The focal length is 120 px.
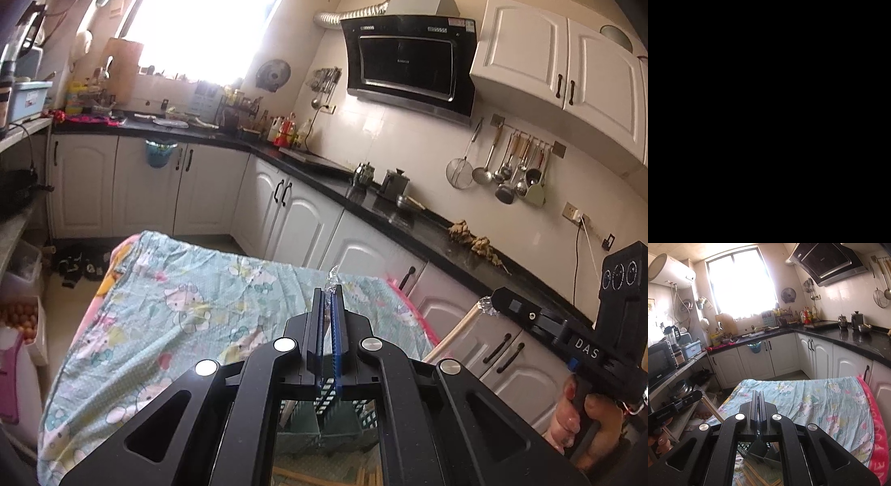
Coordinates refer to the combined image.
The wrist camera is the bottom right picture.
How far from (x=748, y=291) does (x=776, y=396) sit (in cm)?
196.1

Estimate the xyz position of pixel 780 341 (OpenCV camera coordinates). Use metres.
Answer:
(0.157, -0.308, 1.545)

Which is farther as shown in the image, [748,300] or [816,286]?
[748,300]

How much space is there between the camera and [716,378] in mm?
1545

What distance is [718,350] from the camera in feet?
4.81

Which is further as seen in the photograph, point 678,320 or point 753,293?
point 753,293

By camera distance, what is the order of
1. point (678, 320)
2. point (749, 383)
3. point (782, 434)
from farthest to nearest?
point (678, 320)
point (749, 383)
point (782, 434)

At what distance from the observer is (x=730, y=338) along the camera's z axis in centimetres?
174.0

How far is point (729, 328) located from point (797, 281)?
1586mm

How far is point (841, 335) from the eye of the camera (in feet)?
2.39

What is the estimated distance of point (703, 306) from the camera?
1624 millimetres

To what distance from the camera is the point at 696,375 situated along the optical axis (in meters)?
1.37

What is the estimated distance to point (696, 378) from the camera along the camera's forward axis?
1316 millimetres

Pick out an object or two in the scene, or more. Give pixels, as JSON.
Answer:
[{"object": "microwave", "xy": [654, 364]}]

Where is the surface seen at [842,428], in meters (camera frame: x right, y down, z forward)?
(0.264, 0.223, 0.299)

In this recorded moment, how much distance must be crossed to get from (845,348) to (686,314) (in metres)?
2.02

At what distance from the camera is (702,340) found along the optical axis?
1613mm

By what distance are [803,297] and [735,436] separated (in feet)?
7.49
